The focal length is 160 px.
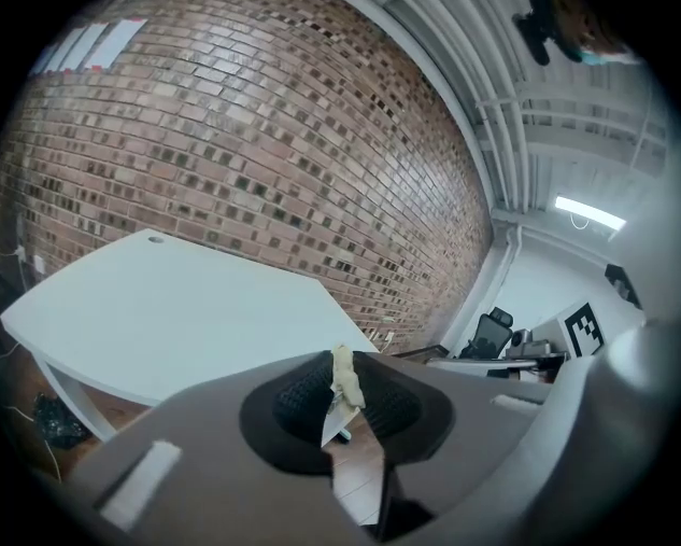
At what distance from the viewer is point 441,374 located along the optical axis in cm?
6.7

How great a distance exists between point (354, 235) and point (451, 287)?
1682 millimetres

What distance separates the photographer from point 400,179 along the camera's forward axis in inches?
33.82

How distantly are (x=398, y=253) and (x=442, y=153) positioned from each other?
0.87 meters

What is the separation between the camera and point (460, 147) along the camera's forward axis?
3.338ft

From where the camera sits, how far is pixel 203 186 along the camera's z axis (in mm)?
457

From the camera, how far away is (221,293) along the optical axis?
0.36m

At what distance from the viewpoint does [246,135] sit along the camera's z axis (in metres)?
0.45

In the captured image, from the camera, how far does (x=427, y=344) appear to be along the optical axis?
216.3cm

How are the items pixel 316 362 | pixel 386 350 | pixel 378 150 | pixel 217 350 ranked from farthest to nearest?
pixel 386 350 > pixel 378 150 > pixel 217 350 > pixel 316 362

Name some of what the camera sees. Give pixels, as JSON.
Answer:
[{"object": "table", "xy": [158, 310]}]

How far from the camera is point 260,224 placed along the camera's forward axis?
61.8 centimetres

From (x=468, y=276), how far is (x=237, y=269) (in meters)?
2.77

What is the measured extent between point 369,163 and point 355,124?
0.20 metres

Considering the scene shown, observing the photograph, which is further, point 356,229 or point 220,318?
point 356,229

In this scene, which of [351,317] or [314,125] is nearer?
[314,125]

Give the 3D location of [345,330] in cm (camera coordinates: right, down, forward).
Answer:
(1.6, 17.4, 47.8)

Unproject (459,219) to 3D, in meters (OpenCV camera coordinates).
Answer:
(1.193, -0.539, 1.362)
